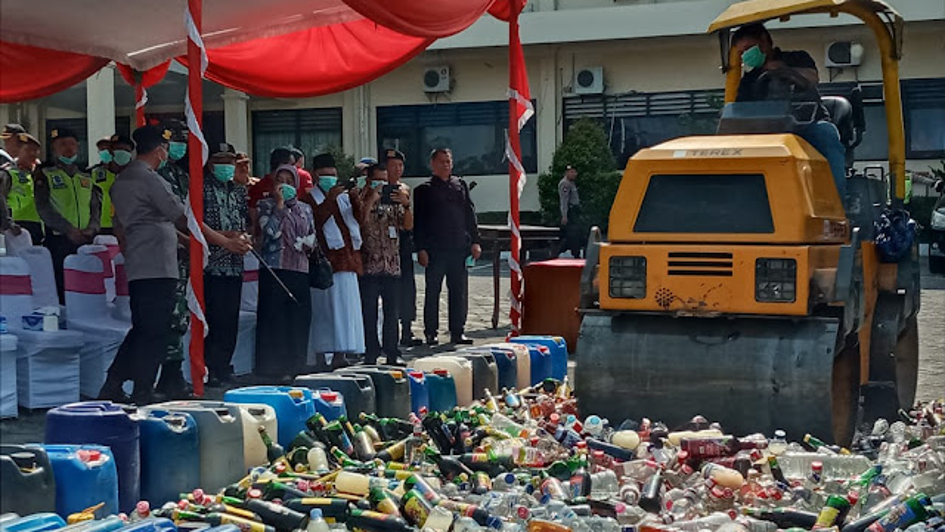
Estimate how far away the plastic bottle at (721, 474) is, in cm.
669.5
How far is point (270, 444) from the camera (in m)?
7.01
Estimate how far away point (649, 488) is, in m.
6.54
